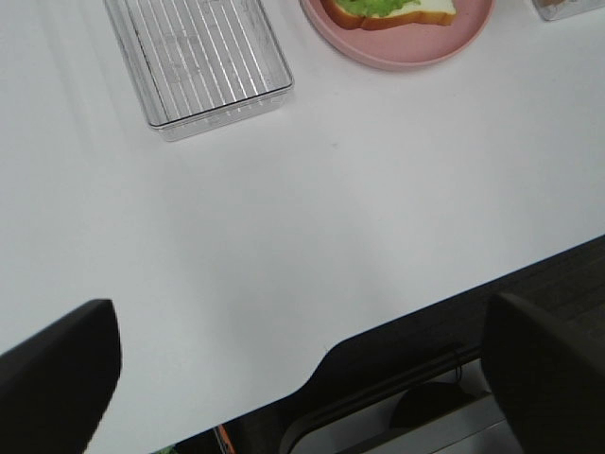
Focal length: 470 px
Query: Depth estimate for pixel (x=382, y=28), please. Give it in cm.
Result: 48.3 centimetres.
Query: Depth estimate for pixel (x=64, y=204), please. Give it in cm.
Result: 41.4 centimetres.
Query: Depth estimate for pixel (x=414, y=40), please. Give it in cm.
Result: 48.7 centimetres.
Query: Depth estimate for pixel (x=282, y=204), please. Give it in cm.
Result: 43.8 centimetres.
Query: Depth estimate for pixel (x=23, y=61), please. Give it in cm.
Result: 43.8 centimetres.
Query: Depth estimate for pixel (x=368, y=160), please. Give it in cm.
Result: 45.8 centimetres.
